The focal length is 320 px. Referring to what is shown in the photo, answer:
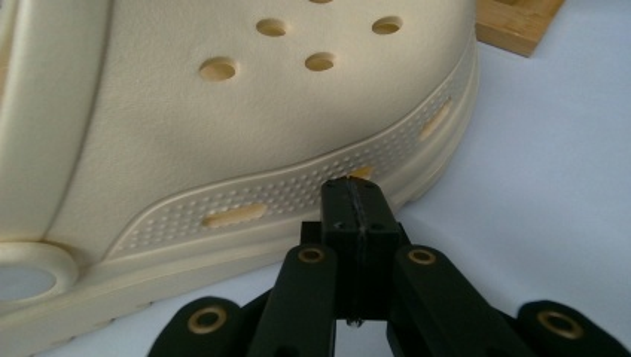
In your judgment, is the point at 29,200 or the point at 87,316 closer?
the point at 29,200

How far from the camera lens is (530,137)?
0.144m

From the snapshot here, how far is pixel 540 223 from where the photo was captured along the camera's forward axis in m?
0.127

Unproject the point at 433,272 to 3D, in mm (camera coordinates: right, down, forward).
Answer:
(24, 19, 65)

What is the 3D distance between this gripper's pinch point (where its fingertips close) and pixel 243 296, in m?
0.049

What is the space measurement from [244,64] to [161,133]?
26mm

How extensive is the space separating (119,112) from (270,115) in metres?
0.034

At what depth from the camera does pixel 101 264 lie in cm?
9.2

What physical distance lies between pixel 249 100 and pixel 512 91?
0.137 m

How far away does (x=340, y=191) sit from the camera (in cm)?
8.5

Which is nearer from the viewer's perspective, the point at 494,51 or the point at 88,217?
the point at 88,217

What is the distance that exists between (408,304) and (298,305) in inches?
0.88

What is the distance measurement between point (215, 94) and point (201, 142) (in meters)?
0.012

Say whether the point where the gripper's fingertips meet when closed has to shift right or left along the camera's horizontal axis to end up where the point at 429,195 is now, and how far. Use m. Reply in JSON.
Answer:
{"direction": "right", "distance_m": 0.040}

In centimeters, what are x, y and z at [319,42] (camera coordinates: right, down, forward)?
(0.1, -3.5, 8.4)

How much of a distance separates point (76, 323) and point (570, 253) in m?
0.177

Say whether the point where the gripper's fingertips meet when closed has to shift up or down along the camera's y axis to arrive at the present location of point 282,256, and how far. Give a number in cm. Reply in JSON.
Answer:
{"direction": "down", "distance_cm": 1.9}

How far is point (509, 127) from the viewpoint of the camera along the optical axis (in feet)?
0.486

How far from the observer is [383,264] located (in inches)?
2.94

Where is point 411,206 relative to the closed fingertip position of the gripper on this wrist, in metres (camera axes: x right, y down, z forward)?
(0.032, 0.005, 0.026)

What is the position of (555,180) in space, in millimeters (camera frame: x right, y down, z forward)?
(100, 1, 134)

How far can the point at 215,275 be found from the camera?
11.1cm

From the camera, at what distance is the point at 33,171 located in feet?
0.222

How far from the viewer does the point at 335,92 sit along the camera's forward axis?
0.089 m

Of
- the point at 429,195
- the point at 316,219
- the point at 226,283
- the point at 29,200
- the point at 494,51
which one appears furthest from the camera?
the point at 494,51

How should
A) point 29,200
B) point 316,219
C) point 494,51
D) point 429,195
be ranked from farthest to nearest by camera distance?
point 494,51
point 429,195
point 316,219
point 29,200

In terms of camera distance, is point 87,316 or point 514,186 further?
point 514,186
